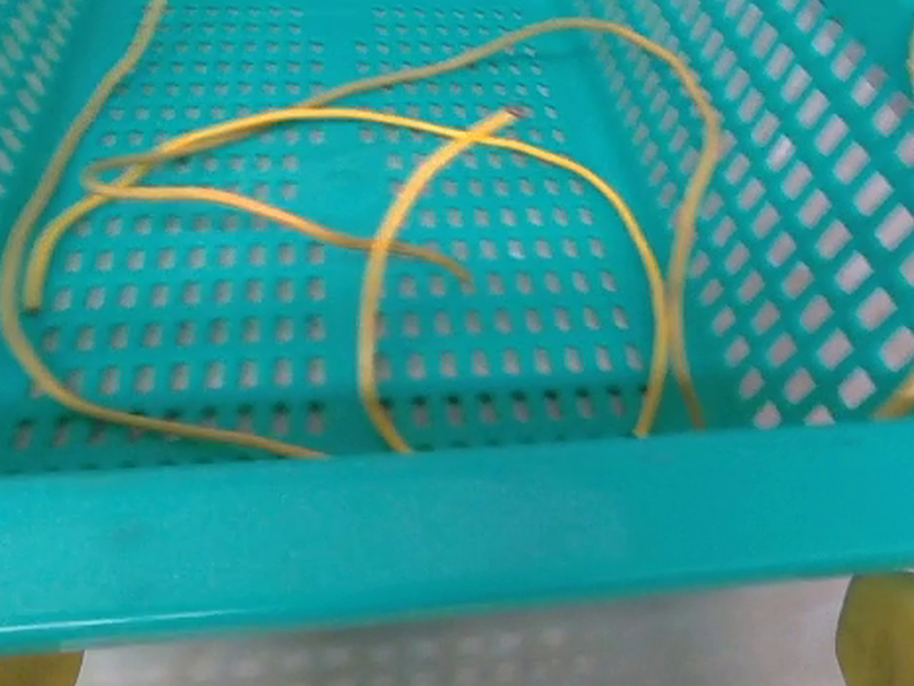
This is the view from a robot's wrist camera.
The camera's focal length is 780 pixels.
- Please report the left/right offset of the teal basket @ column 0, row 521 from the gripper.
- Left by 1.7 inches.
